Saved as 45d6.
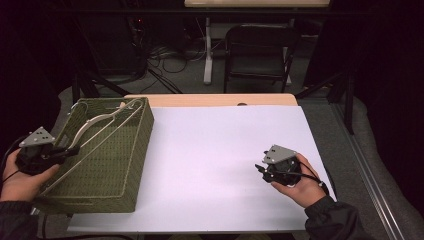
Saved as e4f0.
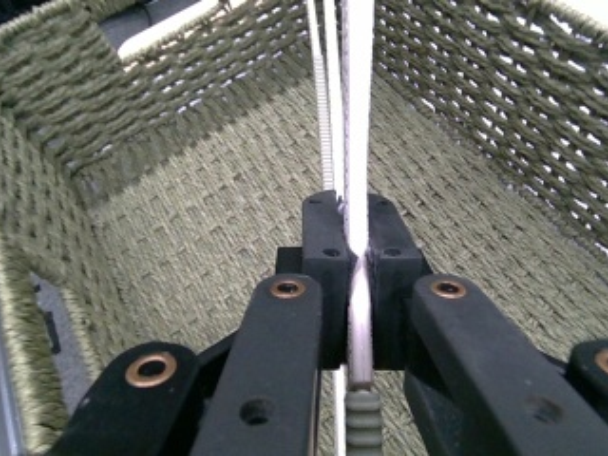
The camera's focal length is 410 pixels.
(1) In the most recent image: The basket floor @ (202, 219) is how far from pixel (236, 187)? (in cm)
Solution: Pixel (236, 187) and the basket floor @ (202, 219) are 3.4 cm apart.
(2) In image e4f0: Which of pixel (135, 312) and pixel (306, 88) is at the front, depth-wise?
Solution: Pixel (135, 312) and pixel (306, 88) differ in depth, and the closer of them is pixel (135, 312).
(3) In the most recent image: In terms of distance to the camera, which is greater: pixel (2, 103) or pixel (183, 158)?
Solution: From the camera's viewpoint, the farther of pixel (2, 103) and pixel (183, 158) is pixel (183, 158).
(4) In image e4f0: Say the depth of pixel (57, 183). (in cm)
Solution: Looking through the camera, pixel (57, 183) is about 28.5 cm away.
